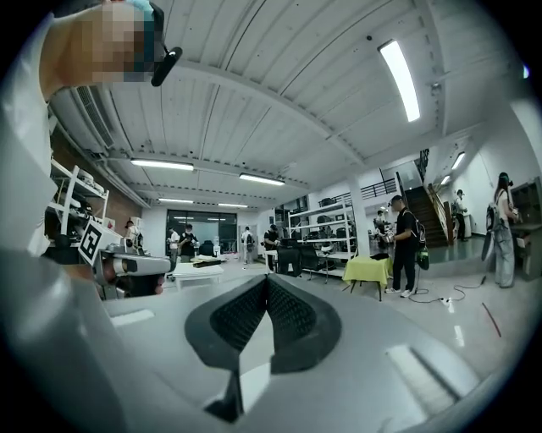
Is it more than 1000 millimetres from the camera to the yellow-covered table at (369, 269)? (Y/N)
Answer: Y.
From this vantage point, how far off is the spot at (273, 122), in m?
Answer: 1.802 metres or so.
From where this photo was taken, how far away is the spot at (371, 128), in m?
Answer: 1.730 metres or so.
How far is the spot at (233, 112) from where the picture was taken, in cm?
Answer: Roughly 156.0 centimetres from the viewpoint.
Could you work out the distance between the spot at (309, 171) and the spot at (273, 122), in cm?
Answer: Approximately 198.3 centimetres.
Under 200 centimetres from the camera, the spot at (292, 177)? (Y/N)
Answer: N.
